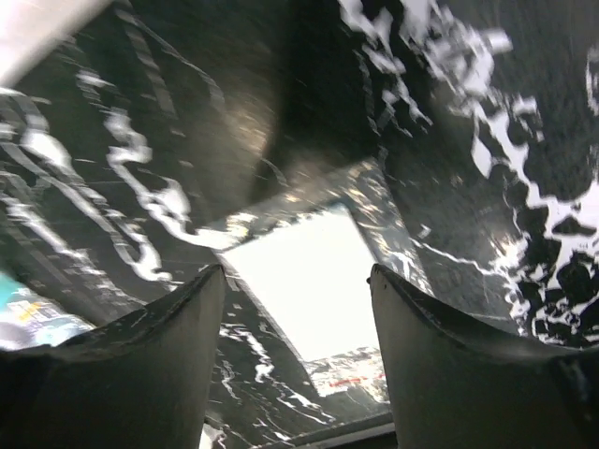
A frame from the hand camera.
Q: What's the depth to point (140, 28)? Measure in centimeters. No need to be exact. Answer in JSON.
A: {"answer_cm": 14}
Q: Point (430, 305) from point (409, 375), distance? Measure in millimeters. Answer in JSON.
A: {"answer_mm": 20}
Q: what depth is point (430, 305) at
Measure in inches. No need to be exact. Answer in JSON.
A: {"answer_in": 4}
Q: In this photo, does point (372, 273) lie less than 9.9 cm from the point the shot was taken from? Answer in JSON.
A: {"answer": false}
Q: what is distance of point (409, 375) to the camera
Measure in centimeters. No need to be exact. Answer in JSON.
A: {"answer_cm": 10}
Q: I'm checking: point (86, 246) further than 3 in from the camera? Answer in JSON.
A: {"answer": true}
